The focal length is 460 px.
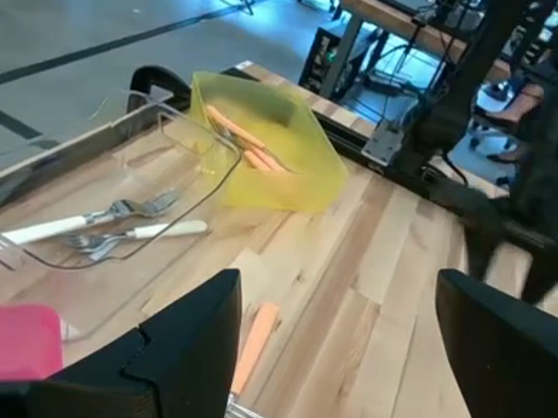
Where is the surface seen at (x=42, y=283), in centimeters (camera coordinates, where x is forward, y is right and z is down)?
(43.3, -21.8, 6.8)

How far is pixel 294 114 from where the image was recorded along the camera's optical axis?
0.81 metres

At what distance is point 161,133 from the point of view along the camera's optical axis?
0.68 metres

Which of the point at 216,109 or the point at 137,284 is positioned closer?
the point at 137,284

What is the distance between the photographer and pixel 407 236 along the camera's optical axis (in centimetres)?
67.9

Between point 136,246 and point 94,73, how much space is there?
2.23 m

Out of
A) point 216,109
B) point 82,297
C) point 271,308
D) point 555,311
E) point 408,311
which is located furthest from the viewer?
point 216,109

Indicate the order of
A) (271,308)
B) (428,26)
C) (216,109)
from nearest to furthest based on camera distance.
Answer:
1. (271,308)
2. (216,109)
3. (428,26)

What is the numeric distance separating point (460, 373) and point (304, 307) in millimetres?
424

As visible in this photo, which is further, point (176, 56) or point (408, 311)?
point (176, 56)

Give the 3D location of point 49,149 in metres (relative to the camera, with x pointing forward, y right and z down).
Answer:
(0.578, -0.282, -0.074)

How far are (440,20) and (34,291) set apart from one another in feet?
6.66

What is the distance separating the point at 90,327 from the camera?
0.41m

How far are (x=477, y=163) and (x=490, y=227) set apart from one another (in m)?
2.88

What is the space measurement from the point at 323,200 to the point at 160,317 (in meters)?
0.56

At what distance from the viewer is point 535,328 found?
0.237 feet

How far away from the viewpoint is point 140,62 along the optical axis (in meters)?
2.70

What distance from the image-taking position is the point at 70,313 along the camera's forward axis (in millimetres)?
418

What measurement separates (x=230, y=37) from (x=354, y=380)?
10.839ft

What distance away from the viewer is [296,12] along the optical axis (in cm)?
445.1

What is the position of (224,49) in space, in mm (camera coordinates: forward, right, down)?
(3242, -375, -1116)

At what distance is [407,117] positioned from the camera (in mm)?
771

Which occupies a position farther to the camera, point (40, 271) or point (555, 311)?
point (555, 311)
